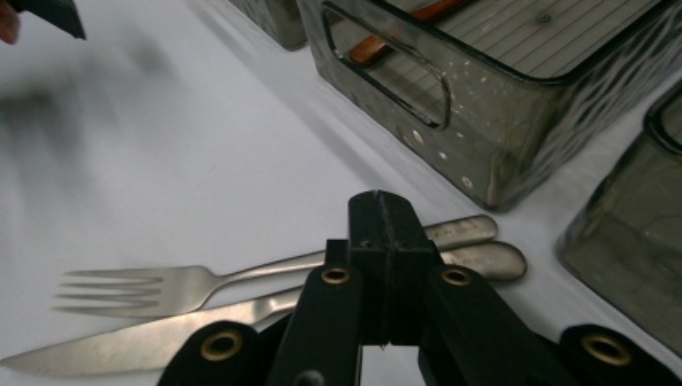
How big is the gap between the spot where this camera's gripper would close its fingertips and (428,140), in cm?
6.5

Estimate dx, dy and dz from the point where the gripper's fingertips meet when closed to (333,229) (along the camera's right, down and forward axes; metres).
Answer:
(-0.012, 0.011, 0.056)

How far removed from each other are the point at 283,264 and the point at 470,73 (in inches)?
4.29

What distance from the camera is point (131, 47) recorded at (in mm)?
297

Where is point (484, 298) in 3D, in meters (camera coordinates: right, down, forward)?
(0.025, 0.019, 0.061)

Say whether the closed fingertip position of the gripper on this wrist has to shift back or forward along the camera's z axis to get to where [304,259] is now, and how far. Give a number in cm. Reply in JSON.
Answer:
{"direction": "forward", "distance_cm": 4.6}

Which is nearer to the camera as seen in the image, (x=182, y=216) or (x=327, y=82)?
(x=182, y=216)

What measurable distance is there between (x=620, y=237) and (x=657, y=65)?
0.273 feet

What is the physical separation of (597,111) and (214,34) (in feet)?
0.88

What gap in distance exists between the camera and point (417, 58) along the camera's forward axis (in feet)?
0.42

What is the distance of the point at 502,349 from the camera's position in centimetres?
5.0

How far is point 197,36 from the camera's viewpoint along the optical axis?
0.938 feet

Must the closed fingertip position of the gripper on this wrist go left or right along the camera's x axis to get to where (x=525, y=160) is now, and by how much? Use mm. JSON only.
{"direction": "right", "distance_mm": 58}

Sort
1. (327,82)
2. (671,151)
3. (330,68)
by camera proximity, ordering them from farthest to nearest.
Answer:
(327,82)
(330,68)
(671,151)

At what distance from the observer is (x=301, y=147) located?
20.0cm

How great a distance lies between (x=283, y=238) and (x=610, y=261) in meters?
0.13

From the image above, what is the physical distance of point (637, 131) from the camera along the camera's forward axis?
165 millimetres

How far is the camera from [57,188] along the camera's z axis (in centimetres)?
22.2

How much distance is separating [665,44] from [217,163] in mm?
209

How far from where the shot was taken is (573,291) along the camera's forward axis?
13.4 centimetres

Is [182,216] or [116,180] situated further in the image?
[116,180]

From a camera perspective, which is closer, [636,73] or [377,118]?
[636,73]

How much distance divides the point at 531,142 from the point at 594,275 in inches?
2.23

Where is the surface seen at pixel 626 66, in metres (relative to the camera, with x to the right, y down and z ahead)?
(0.095, -0.042, 0.115)

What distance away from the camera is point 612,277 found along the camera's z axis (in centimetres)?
12.1

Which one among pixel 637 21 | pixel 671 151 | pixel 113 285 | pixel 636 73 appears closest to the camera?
pixel 671 151

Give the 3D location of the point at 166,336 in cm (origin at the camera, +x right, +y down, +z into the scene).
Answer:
(-7.8, 6.4, 15.5)
